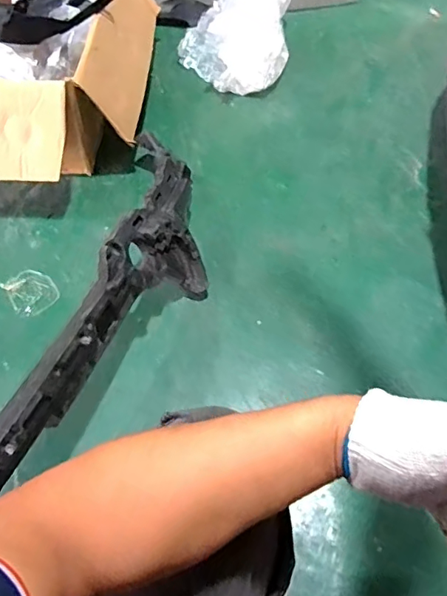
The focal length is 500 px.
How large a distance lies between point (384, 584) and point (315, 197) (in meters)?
0.838

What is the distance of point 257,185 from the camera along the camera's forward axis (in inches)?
51.42

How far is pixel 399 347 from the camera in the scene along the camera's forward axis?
106.4cm

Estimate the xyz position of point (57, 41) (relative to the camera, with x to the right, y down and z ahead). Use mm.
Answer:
(-447, -693, 1276)

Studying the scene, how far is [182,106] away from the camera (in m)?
1.482

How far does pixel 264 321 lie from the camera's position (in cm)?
108.6

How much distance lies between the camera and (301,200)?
1.281 meters

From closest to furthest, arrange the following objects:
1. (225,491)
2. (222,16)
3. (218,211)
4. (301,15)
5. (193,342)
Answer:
(225,491)
(193,342)
(218,211)
(222,16)
(301,15)

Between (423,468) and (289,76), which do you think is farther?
(289,76)

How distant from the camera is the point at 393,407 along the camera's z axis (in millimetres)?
342

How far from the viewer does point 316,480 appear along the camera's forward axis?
1.181 feet

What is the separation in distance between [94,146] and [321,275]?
69.9 centimetres

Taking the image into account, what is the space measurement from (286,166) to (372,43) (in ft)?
2.125

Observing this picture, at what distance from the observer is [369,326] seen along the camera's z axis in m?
1.076

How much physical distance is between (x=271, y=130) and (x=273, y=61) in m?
0.218

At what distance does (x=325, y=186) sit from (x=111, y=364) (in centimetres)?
70.9

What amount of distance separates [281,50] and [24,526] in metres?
1.541

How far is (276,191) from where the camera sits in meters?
1.295

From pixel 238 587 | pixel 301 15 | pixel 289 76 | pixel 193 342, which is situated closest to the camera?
pixel 238 587

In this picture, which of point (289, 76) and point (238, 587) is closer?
point (238, 587)

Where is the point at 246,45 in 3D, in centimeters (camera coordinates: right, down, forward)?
(6.6, -74.1, 143.1)

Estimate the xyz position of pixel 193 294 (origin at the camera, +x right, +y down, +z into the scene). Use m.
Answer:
(-0.067, -0.011, 1.101)

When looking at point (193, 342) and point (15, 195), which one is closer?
point (193, 342)
